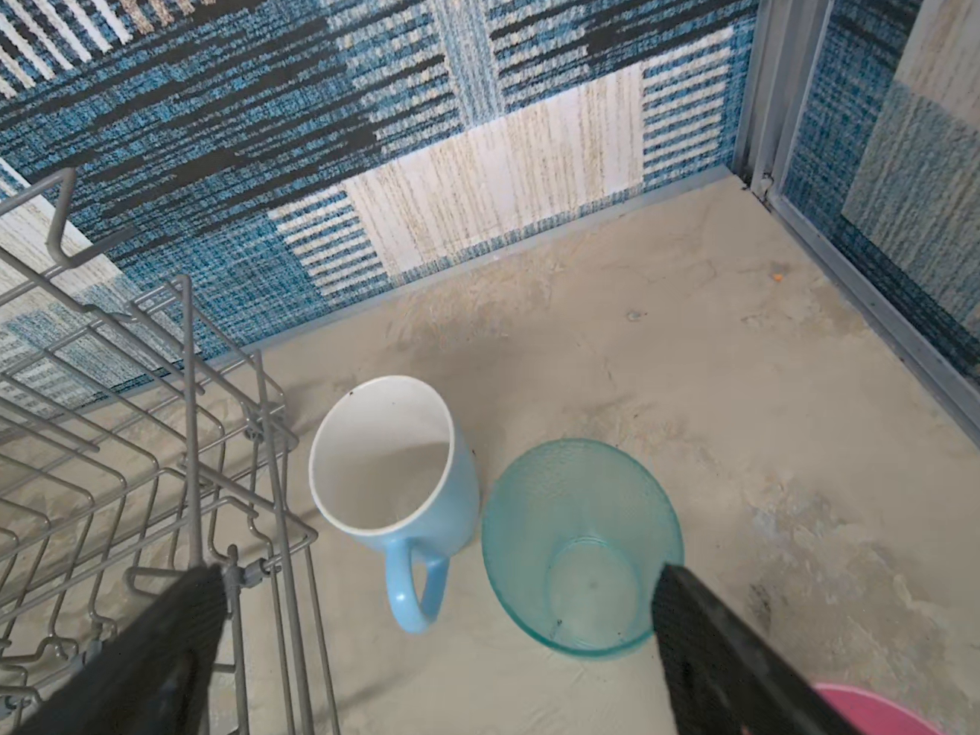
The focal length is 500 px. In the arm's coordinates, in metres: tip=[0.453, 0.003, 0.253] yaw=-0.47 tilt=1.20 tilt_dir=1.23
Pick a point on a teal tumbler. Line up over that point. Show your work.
Teal tumbler: pixel (581, 561)
Going straight down, the gripper lands at: (568, 712)
Error right in the picture ≈ 0.020 m
Error up in the picture ≈ 0.069 m
Picture right, in the arm's axes = (cos(yaw), sin(yaw)) = (cos(-0.47), sin(-0.47)) = (0.892, -0.453)
Picture up, in the arm's axes = (-sin(yaw), cos(yaw)) = (0.453, 0.892)
Move = error right · picture right + error up · picture up = 0.020 · (0.892, -0.453) + 0.069 · (0.453, 0.892) = (0.049, 0.052) m
New position = tip + move = (0.453, 0.003) + (0.049, 0.052) = (0.502, 0.055) m
Length of the move = √(0.049² + 0.052²) = 0.071 m
Lined up before moving (within 0.02 m)? 0.071 ≥ 0.02, so no
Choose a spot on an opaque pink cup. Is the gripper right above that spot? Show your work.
Opaque pink cup: pixel (894, 726)
Going straight down, the gripper lands at: (568, 712)
Error right in the picture ≈ 0.112 m
Error up in the picture ≈ -0.013 m
Picture right, in the arm's axes = (cos(yaw), sin(yaw)) = (cos(-0.47), sin(-0.47)) = (0.892, -0.453)
Picture up, in the arm's axes = (-sin(yaw), cos(yaw)) = (0.453, 0.892)
Move = error right · picture right + error up · picture up = 0.112 · (0.892, -0.453) + (-0.013) · (0.453, 0.892) = (0.094, -0.062) m
New position = tip + move = (0.453, 0.003) + (0.094, -0.062) = (0.547, -0.059) m
Length of the move = √(0.094² + (-0.062)²) = 0.113 m
Lined up (within 0.02 m)? 0.113 ≥ 0.02, so no
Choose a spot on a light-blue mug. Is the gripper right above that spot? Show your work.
Light-blue mug: pixel (427, 518)
Going straight down, the gripper lands at: (568, 712)
Error right in the picture ≈ -0.046 m
Error up in the picture ≈ 0.068 m
Picture right, in the arm's axes = (cos(yaw), sin(yaw)) = (cos(-0.47), sin(-0.47)) = (0.892, -0.453)
Picture up, in the arm's axes = (-sin(yaw), cos(yaw)) = (0.453, 0.892)
Move = error right · picture right + error up · picture up = -0.046 · (0.892, -0.453) + 0.068 · (0.453, 0.892) = (-0.010, 0.081) m
New position = tip + move = (0.453, 0.003) + (-0.010, 0.081) = (0.443, 0.084) m
Length of the move = √((-0.010)² + 0.081²) = 0.082 m
Lined up (within 0.02 m)? 0.082 ≥ 0.02, so no
